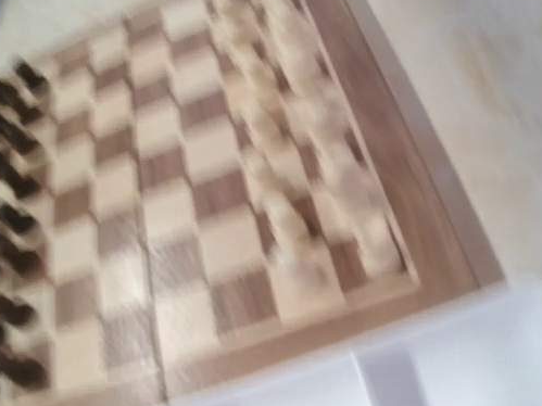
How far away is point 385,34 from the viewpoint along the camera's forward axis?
1.106 feet

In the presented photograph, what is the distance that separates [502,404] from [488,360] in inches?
0.78

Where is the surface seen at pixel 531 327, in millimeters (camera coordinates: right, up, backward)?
(114, -54, -224)

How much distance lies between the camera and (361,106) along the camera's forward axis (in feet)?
0.925

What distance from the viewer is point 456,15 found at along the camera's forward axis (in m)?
0.328

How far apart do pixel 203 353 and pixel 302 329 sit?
46 millimetres

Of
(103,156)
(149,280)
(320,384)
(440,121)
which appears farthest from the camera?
(103,156)

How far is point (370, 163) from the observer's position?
26.3cm

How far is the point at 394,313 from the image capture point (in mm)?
223

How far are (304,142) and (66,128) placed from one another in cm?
16.2

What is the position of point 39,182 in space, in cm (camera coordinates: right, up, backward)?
(-14.2, 1.3, -32.7)

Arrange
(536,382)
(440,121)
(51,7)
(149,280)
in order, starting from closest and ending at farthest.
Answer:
(536,382) < (149,280) < (440,121) < (51,7)

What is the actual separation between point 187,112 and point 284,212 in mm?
113

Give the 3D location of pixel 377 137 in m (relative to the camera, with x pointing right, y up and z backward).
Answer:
(0.052, 0.032, -0.269)

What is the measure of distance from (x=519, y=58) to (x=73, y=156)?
27.1 centimetres

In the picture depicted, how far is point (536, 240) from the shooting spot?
0.802ft

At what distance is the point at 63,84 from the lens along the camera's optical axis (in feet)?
1.213

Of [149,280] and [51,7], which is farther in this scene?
[51,7]

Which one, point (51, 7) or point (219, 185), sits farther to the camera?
point (51, 7)

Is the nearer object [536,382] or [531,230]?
[536,382]

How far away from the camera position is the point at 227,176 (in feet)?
0.932

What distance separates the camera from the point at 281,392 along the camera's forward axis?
24.6cm

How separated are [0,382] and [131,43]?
231 millimetres
